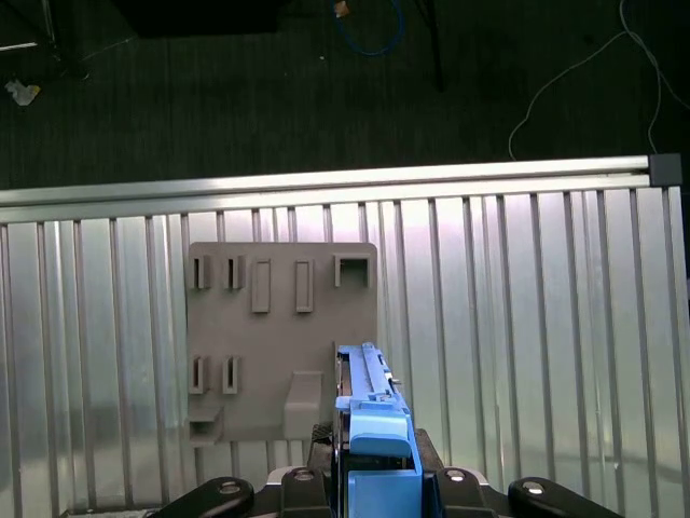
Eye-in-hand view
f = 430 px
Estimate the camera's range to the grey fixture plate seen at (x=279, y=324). 46.3 cm
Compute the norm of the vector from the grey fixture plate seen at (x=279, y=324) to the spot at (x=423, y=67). 112.6 cm
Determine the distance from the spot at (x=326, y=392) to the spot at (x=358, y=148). 96.3 cm
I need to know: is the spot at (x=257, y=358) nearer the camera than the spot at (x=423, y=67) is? Yes
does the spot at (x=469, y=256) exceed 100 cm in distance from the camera No
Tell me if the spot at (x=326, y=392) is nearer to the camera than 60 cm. Yes
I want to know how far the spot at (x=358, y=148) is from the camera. 129.1 cm
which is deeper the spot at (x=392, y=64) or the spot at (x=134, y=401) The spot at (x=392, y=64)
